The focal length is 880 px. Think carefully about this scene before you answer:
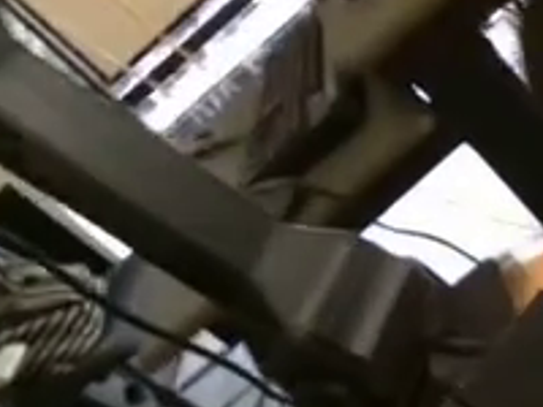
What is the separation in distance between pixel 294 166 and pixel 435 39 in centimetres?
20.1

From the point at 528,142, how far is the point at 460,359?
0.337 meters

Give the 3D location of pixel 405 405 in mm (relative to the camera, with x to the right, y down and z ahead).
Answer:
(66, 99, 431)

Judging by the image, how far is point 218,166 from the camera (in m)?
1.056

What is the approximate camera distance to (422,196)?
0.821 meters

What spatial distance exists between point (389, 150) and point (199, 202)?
40.0 cm

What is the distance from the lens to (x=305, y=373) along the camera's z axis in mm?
404

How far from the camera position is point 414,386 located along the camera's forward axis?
0.435m

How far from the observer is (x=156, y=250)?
41.4 centimetres

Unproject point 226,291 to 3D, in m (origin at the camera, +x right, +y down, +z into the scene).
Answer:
(-0.017, 0.039, 0.413)

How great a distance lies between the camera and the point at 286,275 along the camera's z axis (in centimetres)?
41.8

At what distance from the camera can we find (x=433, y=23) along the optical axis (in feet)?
2.448

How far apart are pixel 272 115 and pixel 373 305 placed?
0.587 metres

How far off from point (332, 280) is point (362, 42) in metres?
0.410

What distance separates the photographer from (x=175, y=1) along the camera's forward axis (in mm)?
2883

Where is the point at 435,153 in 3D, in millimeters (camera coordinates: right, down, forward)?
(150, -46, 797)

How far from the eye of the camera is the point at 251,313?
411 millimetres

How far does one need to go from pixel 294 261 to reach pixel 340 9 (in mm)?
537
